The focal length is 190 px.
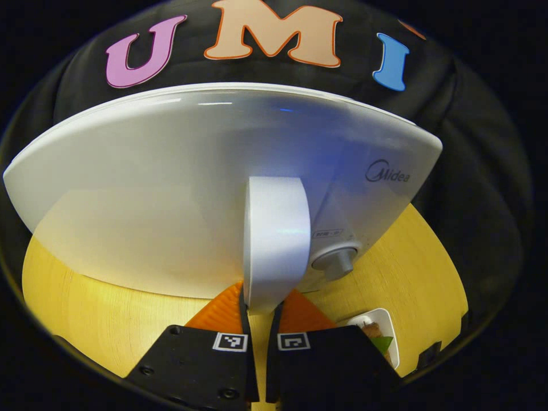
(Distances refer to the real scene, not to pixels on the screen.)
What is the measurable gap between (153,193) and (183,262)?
67mm

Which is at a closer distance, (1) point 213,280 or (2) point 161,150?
(2) point 161,150

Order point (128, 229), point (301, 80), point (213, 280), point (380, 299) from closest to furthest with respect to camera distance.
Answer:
point (128, 229) < point (213, 280) < point (380, 299) < point (301, 80)

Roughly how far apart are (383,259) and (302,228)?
29.0cm

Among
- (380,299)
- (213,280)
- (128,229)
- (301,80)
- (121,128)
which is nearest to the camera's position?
(121,128)

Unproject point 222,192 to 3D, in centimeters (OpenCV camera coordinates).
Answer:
(-2.0, -0.6, 6.9)

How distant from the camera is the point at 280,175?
6.6 cm

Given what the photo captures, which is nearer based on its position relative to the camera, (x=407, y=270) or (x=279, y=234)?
(x=279, y=234)

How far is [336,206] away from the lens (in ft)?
0.273

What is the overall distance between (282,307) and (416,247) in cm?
34.6

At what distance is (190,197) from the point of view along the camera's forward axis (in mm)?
69

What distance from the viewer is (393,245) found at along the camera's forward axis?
0.288m

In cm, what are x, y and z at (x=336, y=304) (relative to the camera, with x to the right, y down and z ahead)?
(8.7, 15.1, 20.3)

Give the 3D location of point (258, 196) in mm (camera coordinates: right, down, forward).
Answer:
(-5, -4, 61)

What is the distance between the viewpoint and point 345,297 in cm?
21.2

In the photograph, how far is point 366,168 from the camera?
6.9 cm

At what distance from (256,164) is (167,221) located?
0.054m

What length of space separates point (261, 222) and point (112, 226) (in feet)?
0.301

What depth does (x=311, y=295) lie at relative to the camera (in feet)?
0.695

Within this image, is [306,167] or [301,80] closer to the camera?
[306,167]

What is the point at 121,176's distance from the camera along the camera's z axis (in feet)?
0.179

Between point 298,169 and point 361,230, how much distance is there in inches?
2.65

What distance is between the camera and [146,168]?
0.182 ft
